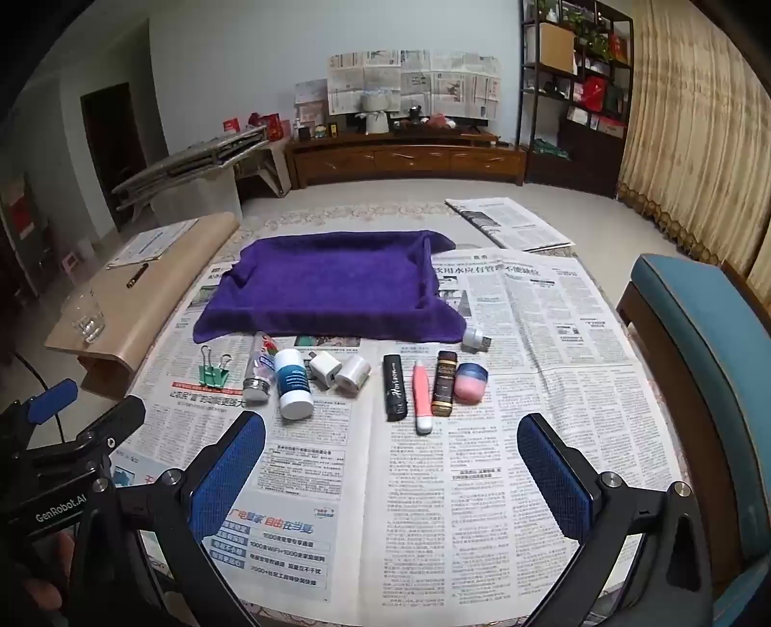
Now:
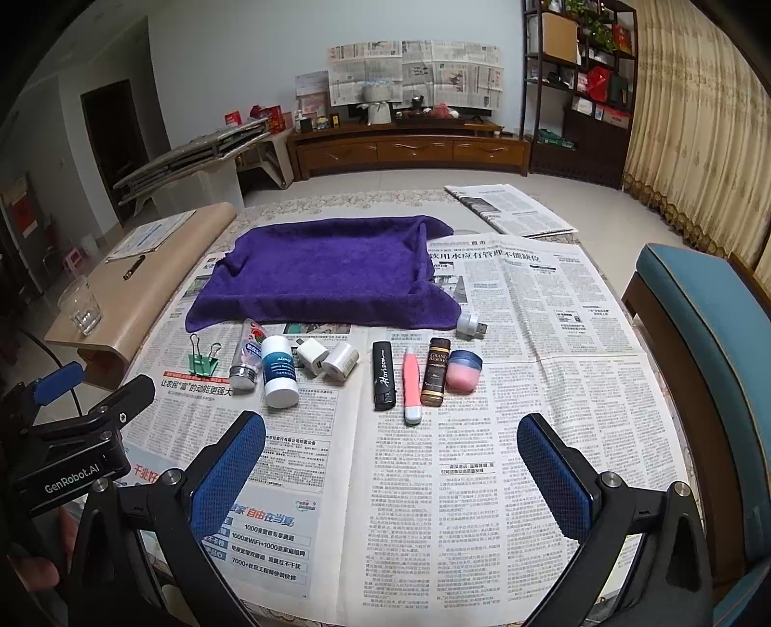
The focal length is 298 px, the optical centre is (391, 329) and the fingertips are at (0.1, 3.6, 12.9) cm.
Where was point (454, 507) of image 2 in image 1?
[465, 510]
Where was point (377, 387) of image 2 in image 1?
[389, 398]
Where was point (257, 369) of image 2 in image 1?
[270, 381]
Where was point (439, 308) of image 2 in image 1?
[445, 322]
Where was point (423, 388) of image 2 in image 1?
[433, 399]
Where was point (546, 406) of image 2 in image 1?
[547, 414]
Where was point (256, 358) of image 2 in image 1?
[268, 370]
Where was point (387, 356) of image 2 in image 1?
[398, 368]
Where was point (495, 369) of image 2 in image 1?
[500, 380]
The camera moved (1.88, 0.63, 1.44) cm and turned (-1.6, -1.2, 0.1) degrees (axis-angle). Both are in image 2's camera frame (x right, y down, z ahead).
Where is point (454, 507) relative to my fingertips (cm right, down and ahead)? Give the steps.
Same point in image 1: (465, 510)
Lens distortion: too large to triangulate
Depth by eye ≈ 21.5 cm
Right of the camera ≈ 5.4 cm
Down from the camera ≈ 15.0 cm
Offset = (right, down, depth) − fingertips = (5.4, 15.0, 21.5) − (0.1, 3.6, 12.9) = (5.3, 11.4, 8.6) cm
Would closing now pinch that exact spot? no
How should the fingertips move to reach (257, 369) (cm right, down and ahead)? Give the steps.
Same point in image 1: (270, 381)
Lens distortion: too large to triangulate
Depth by eye ≈ 31.6 cm
Right of the camera ≈ -15.4 cm
Down from the camera ≈ 4.5 cm
Offset = (right, down, depth) − fingertips = (-15.4, 4.5, 31.6) − (0.1, 3.6, 12.9) = (-15.5, 0.9, 18.7) cm
Would closing now pinch that exact spot? no
